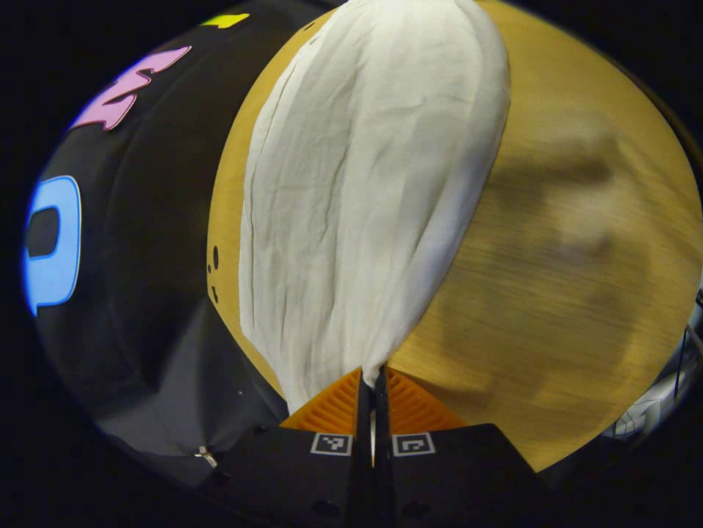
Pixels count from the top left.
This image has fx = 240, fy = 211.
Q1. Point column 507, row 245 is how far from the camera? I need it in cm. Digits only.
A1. 7.9

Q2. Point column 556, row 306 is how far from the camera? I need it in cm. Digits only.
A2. 6.4

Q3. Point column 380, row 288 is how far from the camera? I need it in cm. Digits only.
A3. 12.6

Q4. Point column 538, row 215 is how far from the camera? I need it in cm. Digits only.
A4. 6.7

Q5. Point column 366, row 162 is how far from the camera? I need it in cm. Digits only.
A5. 12.4

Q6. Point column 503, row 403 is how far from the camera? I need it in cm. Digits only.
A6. 7.8

